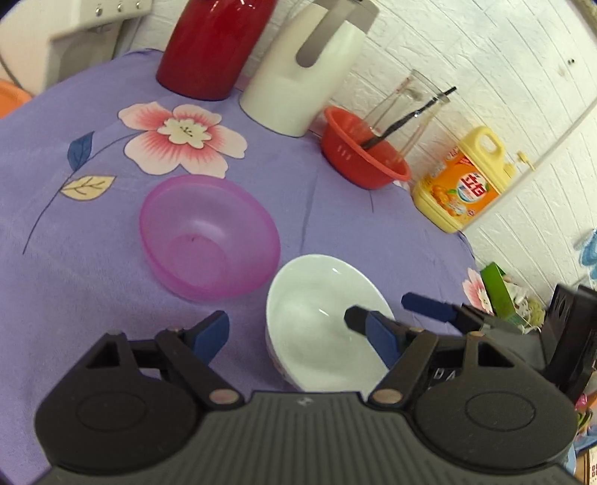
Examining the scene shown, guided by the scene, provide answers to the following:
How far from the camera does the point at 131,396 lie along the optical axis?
51mm

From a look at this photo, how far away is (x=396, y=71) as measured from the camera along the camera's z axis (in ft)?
1.442

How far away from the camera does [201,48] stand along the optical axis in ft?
0.964

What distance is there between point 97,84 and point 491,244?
1013 mm

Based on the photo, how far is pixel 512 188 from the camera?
1.912ft

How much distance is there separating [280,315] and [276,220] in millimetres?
116

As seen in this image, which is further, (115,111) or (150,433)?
(115,111)

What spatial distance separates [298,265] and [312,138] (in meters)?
0.342

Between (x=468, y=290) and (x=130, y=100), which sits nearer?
(x=130, y=100)

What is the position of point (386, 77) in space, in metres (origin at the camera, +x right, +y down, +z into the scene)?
(0.153, -0.333, 0.451)

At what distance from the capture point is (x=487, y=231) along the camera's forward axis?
0.706 metres

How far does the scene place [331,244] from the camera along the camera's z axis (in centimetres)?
31.1

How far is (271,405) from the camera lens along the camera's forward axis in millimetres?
56

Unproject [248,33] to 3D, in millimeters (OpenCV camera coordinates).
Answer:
(-85, -309, 307)

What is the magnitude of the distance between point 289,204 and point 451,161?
0.373 meters

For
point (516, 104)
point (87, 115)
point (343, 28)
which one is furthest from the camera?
point (516, 104)

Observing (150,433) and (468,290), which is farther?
(468,290)

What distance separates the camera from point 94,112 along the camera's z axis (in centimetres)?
21.5

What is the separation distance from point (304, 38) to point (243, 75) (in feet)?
0.591

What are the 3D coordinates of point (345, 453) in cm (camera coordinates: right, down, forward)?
(0.7, 3.9, 4.2)

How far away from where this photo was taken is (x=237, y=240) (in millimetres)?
222

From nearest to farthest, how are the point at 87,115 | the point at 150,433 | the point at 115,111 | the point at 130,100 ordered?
the point at 150,433 → the point at 87,115 → the point at 115,111 → the point at 130,100

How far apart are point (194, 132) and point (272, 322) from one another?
0.249 metres
